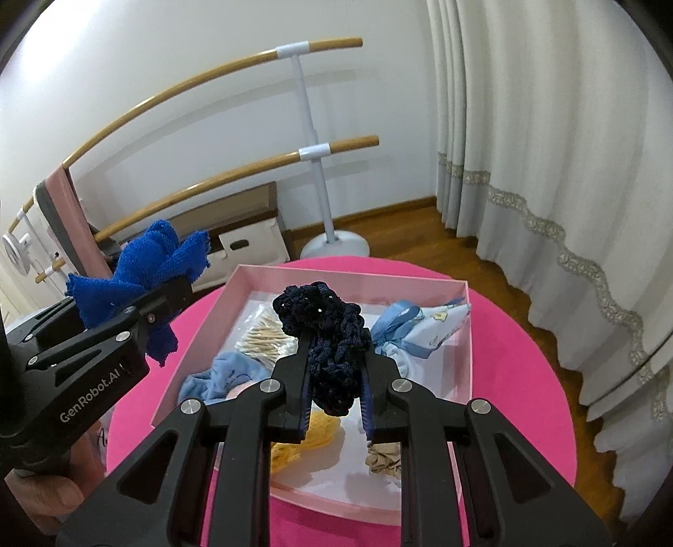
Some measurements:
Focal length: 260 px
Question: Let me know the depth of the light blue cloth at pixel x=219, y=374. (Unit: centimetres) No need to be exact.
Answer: The light blue cloth at pixel x=219, y=374 sits about 23 cm away.

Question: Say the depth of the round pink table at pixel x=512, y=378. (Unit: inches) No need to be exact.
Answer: Estimated at 8 in.

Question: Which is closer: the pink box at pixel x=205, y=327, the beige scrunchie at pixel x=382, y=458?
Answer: The beige scrunchie is closest.

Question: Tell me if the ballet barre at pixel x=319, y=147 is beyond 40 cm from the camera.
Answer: Yes.

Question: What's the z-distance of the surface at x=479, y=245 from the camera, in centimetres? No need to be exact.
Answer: The camera is 122 cm from the surface at x=479, y=245.

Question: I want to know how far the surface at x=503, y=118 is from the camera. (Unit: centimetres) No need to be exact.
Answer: Depth: 73 cm.

